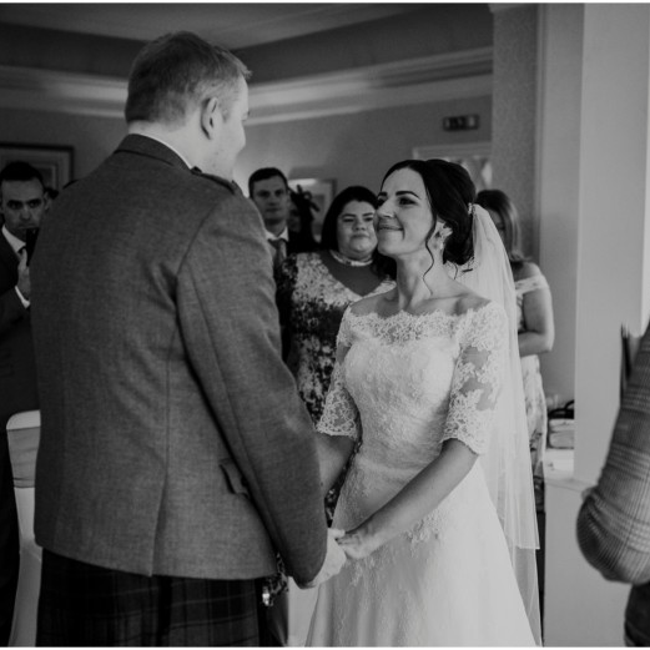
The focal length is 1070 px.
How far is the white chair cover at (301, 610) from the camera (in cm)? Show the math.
Edges: (303, 589), (296, 647)
Physical span ≈ 21.0 cm
Apparent span = √((303 − 296)² + (647 − 589)²) = 58 px
Depth = focal length × physical span / apparent span = 1070 × 21.0 / 58 = 387.4 cm
